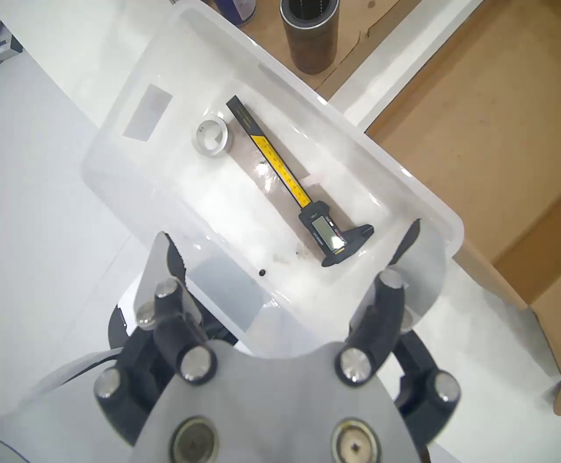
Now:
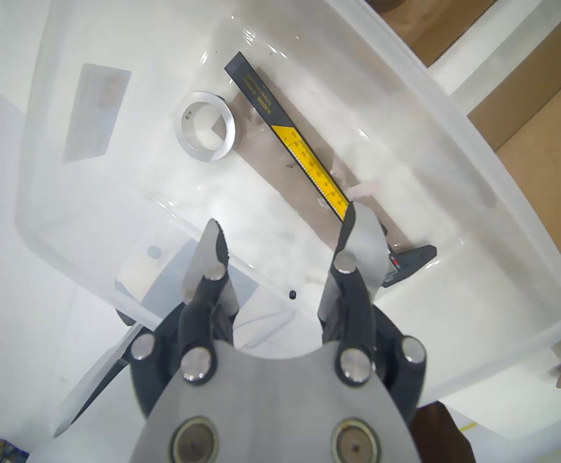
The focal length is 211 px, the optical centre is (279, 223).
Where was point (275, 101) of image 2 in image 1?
[253, 121]
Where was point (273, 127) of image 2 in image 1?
[251, 136]
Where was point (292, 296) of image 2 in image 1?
[261, 274]
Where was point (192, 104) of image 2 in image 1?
[204, 121]
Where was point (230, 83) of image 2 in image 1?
[228, 112]
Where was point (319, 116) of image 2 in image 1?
[281, 131]
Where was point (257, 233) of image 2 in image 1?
[237, 215]
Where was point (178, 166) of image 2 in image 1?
[189, 163]
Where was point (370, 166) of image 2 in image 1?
[316, 163]
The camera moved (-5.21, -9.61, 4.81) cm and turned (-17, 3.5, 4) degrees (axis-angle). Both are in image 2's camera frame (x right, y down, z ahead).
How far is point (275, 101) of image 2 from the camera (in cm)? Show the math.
Match in image 1: (253, 121)
Lens distortion: small
With the camera's turn undone = (253, 121) rotated by (17, -3.5, -4) degrees = (221, 29)
Parallax in y = 29 - 101 = -72 px
Pixels from centre = 29 - 223 = -194 px
Depth = (focal length · move down - pixels from centre · move ahead) / parallax = (211 · (-9.61) - (-194) · 4.81) / (-72) = (-2027.71 - (-933.14)) / (-72) = -1094.57 / (-72) = 15.2 cm
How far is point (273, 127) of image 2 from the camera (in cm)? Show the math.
Match in image 1: (251, 136)
Lens distortion: small
With the camera's turn undone = (251, 136) rotated by (17, -3.5, -4) degrees = (221, 51)
Parallax in y = 51 - 127 = -76 px
Pixels from centre = 51 - 223 = -172 px
Depth = (focal length · move down - pixels from centre · move ahead) / parallax = (211 · (-9.61) - (-172) · 4.81) / (-76) = (-2027.71 - (-827.32)) / (-76) = -1200.39 / (-76) = 15.8 cm
